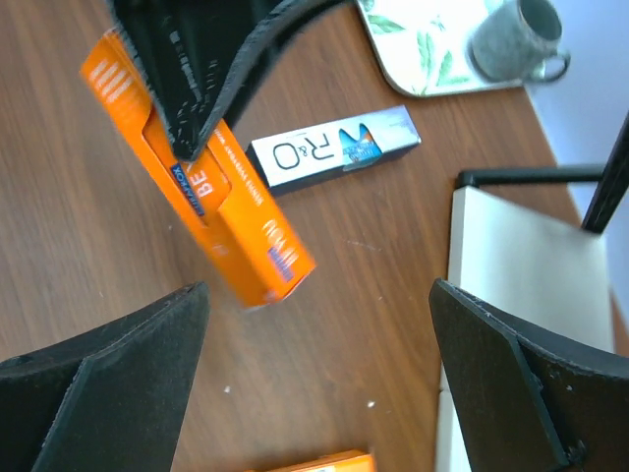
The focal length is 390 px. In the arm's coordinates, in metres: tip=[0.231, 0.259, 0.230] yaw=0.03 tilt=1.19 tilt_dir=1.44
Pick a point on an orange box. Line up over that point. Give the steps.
Orange box: at (214, 192)
Going straight down, the gripper lands at: (230, 326)
Error right in the picture ≈ -0.036 m
Error up in the picture ≈ 0.060 m
Picture right, in the arm's axes = (cos(yaw), sin(yaw)) = (cos(0.03), sin(0.03)) = (1.000, 0.030)
Picture up, in the arm's axes = (-sin(yaw), cos(yaw)) = (-0.030, 1.000)
Move = error right * picture right + error up * picture up = -0.036 * (1.000, 0.030) + 0.060 * (-0.030, 1.000) = (-0.038, 0.059) m
Target = tip + move = (0.231, 0.259) + (-0.038, 0.059) = (0.193, 0.318) m
Length of the move = sqrt((-0.038)^2 + 0.059^2) = 0.070 m
Lined up to begin with (within 0.02 m)? 0.070 >= 0.02, so no
